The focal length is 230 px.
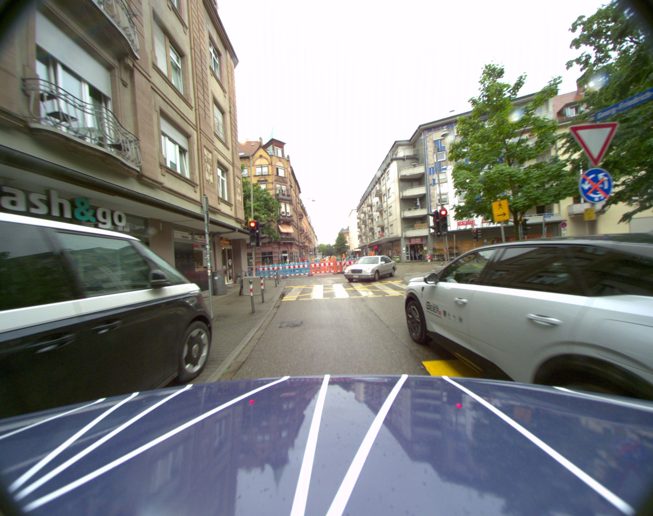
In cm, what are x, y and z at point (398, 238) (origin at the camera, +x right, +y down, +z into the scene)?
(999, -304, 3232)

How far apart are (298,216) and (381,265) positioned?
129 ft

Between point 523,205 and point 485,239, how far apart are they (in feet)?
74.2

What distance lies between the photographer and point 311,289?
11.8 metres

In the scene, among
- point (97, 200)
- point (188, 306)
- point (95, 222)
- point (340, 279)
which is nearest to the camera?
point (188, 306)

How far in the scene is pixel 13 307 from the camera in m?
1.37

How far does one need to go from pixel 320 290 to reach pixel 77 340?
9722 mm

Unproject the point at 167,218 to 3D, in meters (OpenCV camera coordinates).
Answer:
(-4.80, -1.25, 6.87)

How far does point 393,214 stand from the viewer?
34091 millimetres

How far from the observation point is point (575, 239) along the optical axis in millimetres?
24144

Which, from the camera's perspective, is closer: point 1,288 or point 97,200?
point 1,288

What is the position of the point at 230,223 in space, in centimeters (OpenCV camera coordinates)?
(-587, -225, 1387)

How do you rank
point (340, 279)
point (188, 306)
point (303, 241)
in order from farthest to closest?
point (303, 241), point (340, 279), point (188, 306)

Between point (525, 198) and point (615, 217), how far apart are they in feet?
86.9

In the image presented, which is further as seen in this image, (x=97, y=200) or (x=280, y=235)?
(x=280, y=235)

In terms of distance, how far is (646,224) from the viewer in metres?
22.1

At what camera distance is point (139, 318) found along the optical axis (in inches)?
86.9

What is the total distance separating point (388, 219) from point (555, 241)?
19.5 m

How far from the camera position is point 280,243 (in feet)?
122

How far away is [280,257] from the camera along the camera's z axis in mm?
32415

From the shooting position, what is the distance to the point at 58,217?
435 centimetres

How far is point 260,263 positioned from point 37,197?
33.7m

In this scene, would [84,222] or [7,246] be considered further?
[84,222]
